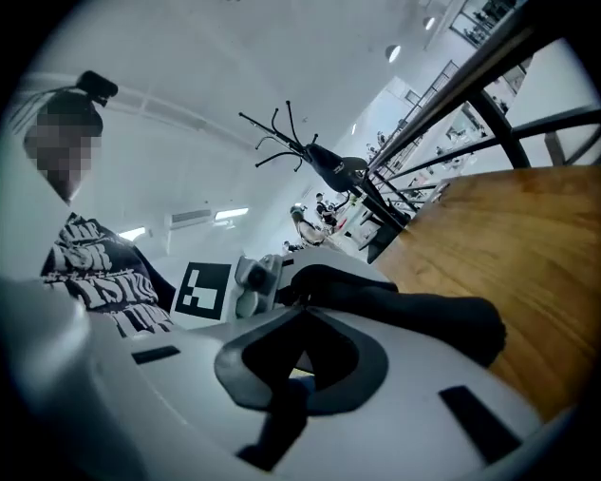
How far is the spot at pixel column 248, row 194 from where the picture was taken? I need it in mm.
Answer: 4242 mm
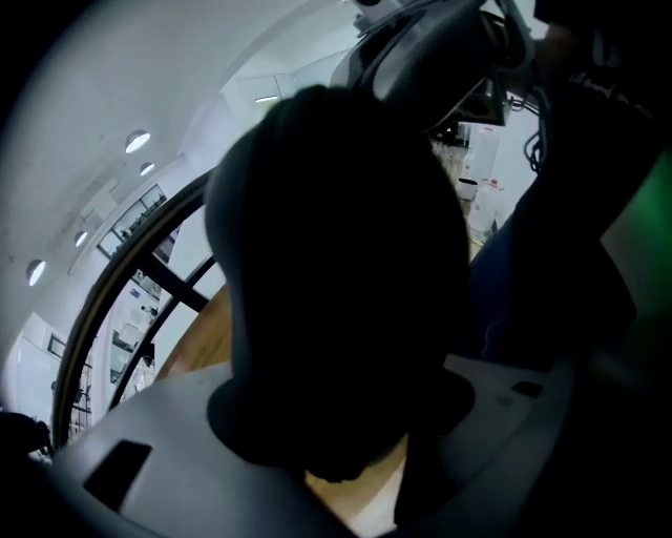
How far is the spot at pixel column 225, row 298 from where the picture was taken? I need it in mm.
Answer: 405 mm
